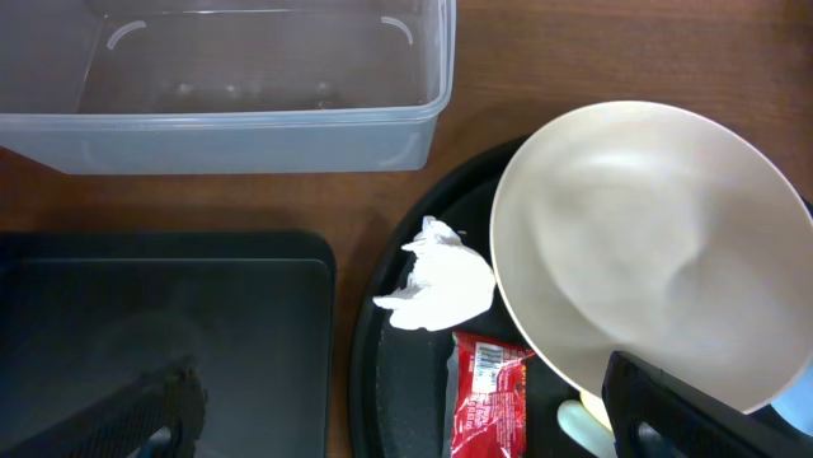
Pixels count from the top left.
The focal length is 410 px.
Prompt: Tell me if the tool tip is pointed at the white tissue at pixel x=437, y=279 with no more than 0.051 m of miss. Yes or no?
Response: no

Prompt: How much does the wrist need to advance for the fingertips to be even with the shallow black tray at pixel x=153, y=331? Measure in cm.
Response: 15.6 cm

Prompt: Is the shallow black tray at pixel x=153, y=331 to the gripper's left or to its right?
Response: left

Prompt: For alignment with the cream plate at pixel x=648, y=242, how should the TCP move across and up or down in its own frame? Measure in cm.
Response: right: 17.8 cm, down: 6.9 cm

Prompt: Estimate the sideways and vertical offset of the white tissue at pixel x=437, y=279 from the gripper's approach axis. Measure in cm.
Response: right: 1.9 cm, down: 6.8 cm

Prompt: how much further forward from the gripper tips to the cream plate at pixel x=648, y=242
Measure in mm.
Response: 199 mm

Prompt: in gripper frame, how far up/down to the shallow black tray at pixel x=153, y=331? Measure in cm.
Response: down: 11.8 cm

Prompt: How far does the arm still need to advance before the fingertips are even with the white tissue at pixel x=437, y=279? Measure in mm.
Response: 147 mm

